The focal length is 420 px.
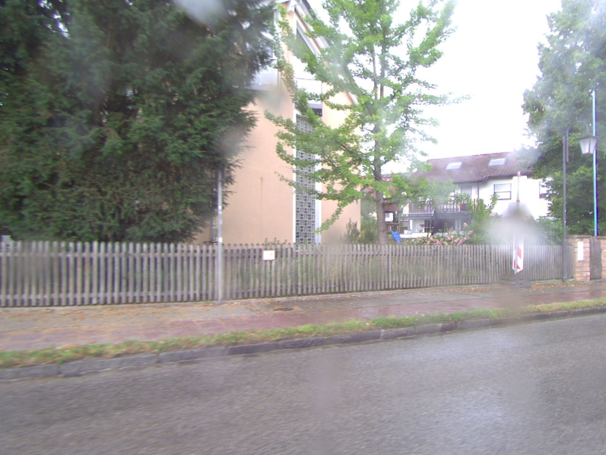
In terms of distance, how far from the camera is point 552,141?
16596mm

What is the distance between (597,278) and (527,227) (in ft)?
10.0

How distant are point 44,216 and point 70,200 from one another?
0.44 meters

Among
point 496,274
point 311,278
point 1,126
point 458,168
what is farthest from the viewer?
point 458,168

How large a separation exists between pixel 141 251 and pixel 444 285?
6850 mm

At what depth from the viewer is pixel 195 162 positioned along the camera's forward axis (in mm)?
7554

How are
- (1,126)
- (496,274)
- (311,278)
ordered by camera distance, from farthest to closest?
1. (496,274)
2. (311,278)
3. (1,126)

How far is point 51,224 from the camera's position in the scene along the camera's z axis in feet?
22.9

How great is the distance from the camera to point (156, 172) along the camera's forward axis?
7254 mm

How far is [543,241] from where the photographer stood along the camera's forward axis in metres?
10.6

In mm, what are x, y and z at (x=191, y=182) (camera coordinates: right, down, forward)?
(-1958, -767, 7556)

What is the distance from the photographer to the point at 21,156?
22.0ft

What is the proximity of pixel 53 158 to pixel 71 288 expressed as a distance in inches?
79.3

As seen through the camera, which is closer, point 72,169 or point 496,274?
point 72,169

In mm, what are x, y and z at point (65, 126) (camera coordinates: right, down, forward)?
(-3553, -1461, 6568)

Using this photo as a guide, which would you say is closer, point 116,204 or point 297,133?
point 116,204

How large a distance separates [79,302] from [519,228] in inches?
402

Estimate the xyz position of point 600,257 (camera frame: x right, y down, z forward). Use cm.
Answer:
(1014, 98, 1350)

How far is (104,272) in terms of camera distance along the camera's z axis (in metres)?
7.09

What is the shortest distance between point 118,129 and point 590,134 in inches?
587

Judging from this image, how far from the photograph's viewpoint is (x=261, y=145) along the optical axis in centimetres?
1583

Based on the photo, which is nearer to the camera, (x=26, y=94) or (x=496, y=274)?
(x=26, y=94)

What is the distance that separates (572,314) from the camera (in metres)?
7.38
